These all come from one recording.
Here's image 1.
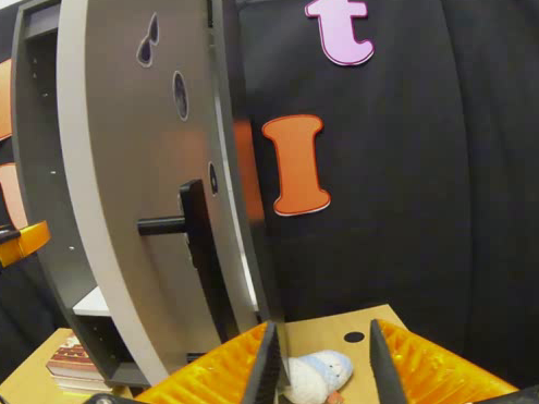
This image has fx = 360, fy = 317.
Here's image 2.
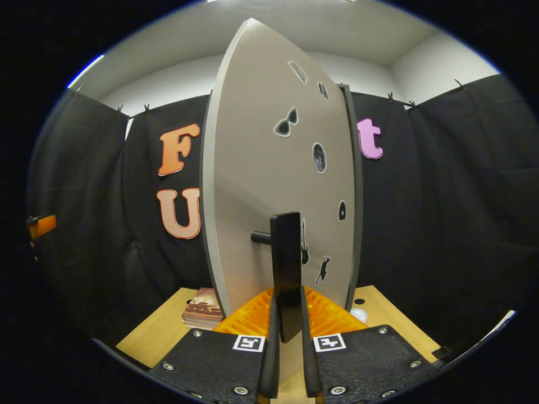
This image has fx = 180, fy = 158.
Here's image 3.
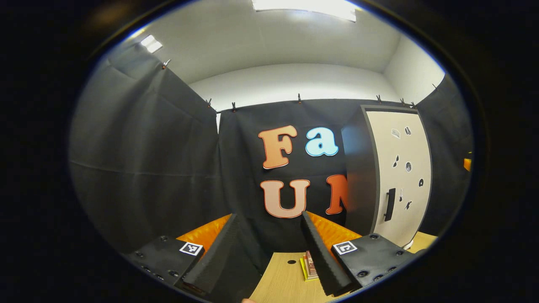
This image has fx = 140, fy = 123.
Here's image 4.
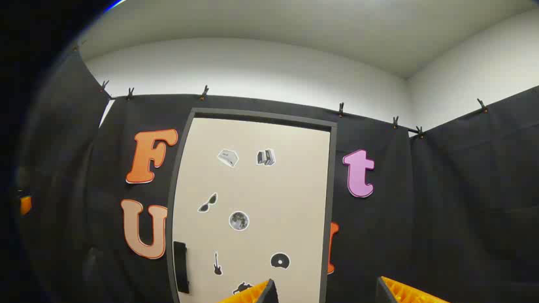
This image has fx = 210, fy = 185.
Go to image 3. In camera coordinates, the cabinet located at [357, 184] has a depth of 0.532 meters.
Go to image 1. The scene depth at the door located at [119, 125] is 0.154 meters.
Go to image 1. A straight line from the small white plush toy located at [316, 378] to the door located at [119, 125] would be 0.638 meters long.
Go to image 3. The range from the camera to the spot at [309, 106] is 1.011 meters.
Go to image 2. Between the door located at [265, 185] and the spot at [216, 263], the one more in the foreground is the spot at [216, 263].
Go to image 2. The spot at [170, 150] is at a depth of 0.935 meters.
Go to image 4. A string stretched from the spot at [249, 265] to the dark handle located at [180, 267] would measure 0.169 meters.
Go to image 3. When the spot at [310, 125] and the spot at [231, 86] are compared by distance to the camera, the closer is the spot at [310, 125].
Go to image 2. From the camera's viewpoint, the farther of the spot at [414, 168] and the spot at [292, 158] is the spot at [414, 168].
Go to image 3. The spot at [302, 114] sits 1.003 meters from the camera.
